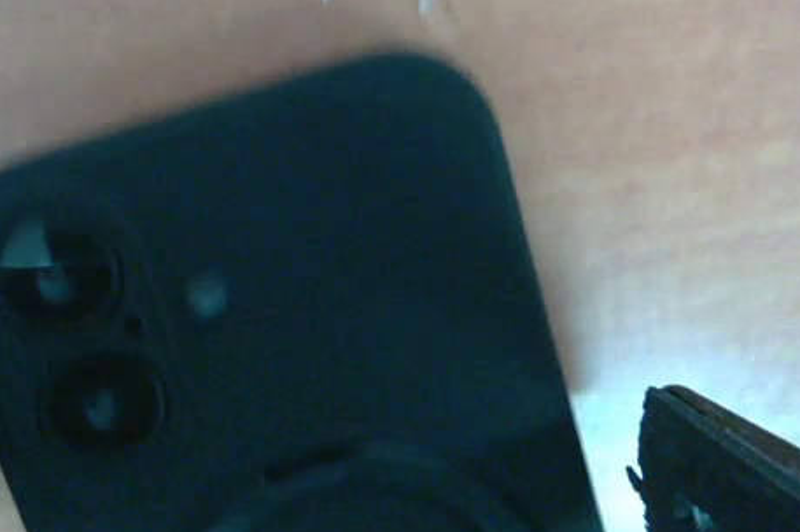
- Figure out the distance from the fingertips to the black case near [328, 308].
- 2.0 centimeters.
